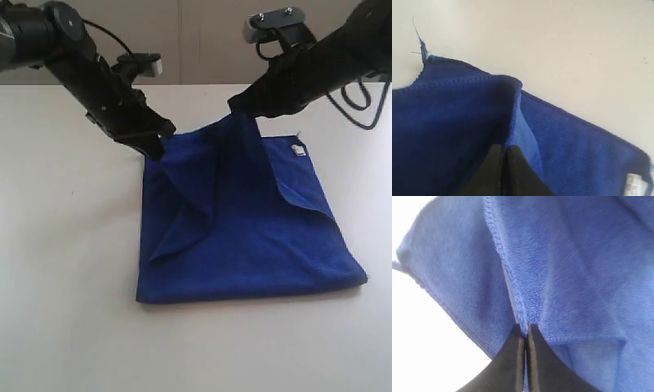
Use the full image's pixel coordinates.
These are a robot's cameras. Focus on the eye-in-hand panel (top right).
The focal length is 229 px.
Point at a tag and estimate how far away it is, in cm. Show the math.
Location: (635, 188)
Edge pixels: (624, 187), (644, 191)
Span in pixels = √((644 - 624)² + (191 - 187)²) = 20 px
Real span ≈ 1.9 cm
Distance from the camera = focal length · real span / span in pixels = 229 · 1.9 / 20 = 21.8 cm
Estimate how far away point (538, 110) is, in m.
0.265
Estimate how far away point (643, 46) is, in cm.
28.7
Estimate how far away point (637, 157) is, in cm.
23.9
